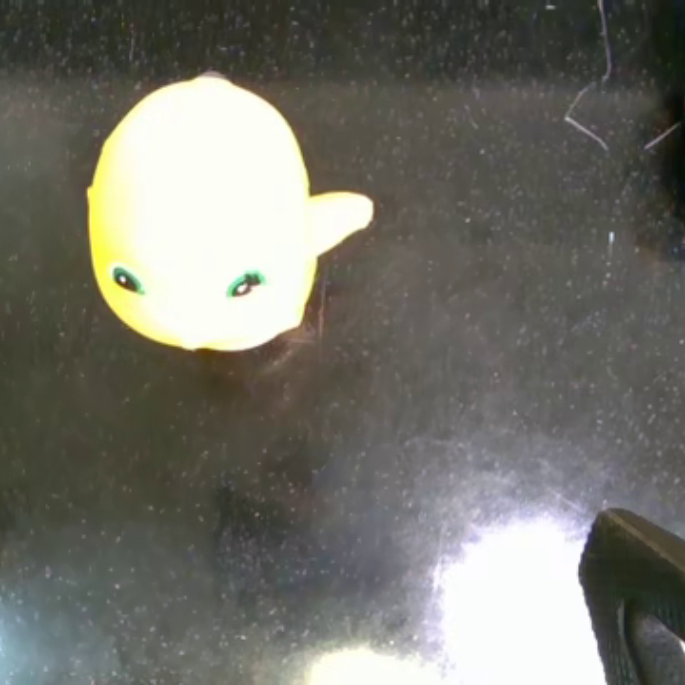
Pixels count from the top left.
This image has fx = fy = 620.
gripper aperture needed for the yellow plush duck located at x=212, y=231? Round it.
6 centimeters
